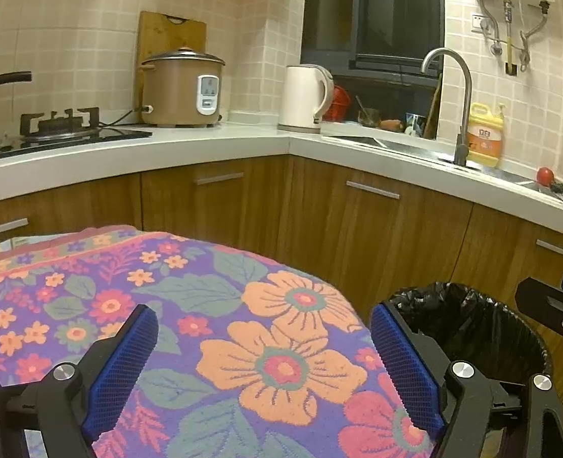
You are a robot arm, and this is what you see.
**What is the depth value of the spot at column 326, row 432, in centimetres?**
around 16.7 centimeters

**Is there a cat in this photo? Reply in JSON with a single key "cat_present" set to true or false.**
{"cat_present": false}

**Of the two, the spot at column 315, row 166 and the spot at column 266, row 354, which one is farther back?**
the spot at column 315, row 166

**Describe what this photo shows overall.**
This is a kitchen with wooden cabinets under a pale countertop that bends around a corner, holding a stove, a cooker, a kettle and a sink. In the foreground, a colorful flower-patterned cloth covers something between two dark gripper fingers with blue pads. A bin lined with a black bag stands on the right.

**Say which is more distant from the camera: the floral purple-and-orange cloth at column 214, row 345 or the spot at column 227, row 61.**
the spot at column 227, row 61

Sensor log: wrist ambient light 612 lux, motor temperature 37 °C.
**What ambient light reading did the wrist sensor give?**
612 lux

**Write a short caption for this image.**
A robot gripper faces a bright floral cloth in a kitchen with wooden cabinets.

